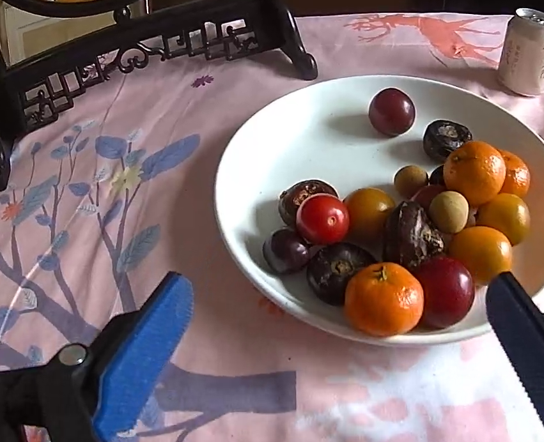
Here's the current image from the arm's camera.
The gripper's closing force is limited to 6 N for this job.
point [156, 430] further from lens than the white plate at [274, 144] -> No
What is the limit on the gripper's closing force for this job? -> The closing force is limited to 6 N.
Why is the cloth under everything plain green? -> The cloth isn't plain green; it is pink with a pattern of branches and leaves.
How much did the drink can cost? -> Can't tell from the photo.
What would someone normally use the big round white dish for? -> It is normally used for holding or serving food.
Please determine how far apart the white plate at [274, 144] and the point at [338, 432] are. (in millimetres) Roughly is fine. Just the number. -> 217
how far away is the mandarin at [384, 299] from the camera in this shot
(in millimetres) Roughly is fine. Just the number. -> 172
